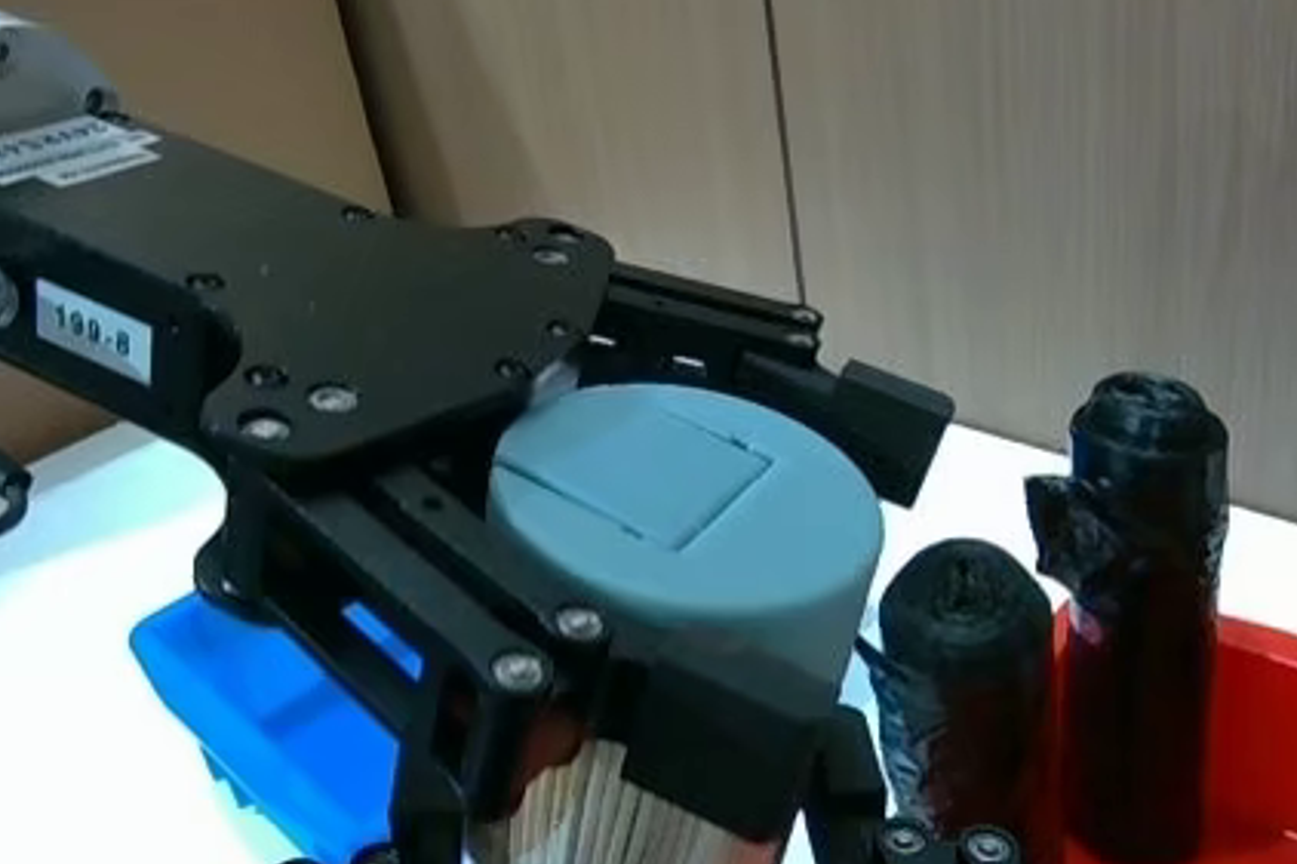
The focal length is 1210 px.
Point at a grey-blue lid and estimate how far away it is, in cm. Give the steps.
Location: (693, 511)
Endpoints: (502, 440), (871, 576)
Size in pixels = √((871 − 502)² + (576 − 440)²) = 393 px
Actual size ≈ 4.8 cm
Distance from the camera = focal length × actual size / size in pixels = 1210 × 4.8 / 393 = 14.8 cm
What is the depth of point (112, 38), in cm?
78.5
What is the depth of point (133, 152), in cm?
19.2
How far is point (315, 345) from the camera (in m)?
0.154
